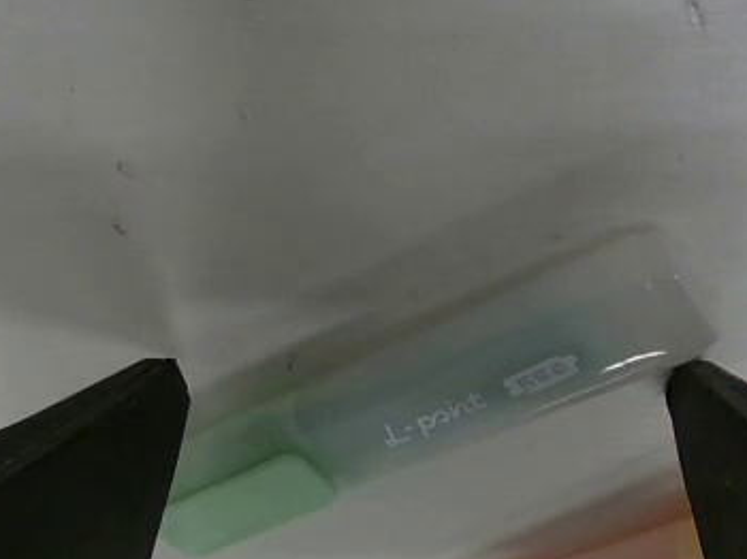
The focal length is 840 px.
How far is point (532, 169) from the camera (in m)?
0.126
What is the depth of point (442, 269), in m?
0.139
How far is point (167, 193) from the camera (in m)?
0.134
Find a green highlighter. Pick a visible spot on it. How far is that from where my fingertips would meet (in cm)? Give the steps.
Where the fingertips would meet: pixel (425, 376), depth ~ 14.9 cm
Green highlighter: pixel (583, 325), depth ~ 14.0 cm
Ahead = object depth - fingertip depth = 14.0 - 14.9 = -0.9 cm
Right of the fingertips ~ 2.7 cm
Down from the fingertips ~ -1.0 cm
Straight-line distance = sqrt(ahead**2 + right**2 + down**2) = sqrt((-0.9)**2 + 2.7**2 + (-1.0)**2) = 3.0 cm
